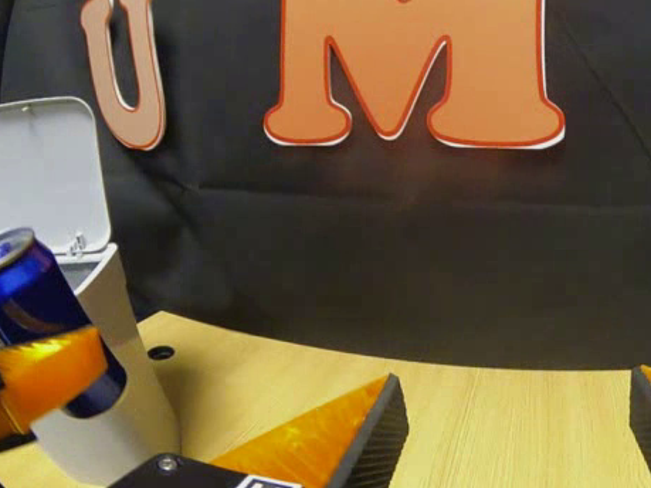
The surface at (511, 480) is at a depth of 15.8 inches.
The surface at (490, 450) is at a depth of 17.9 inches.
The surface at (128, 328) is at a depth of 18.7 inches.
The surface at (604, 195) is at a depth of 16.1 inches.
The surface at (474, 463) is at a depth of 17.4 inches.
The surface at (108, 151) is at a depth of 28.2 inches.
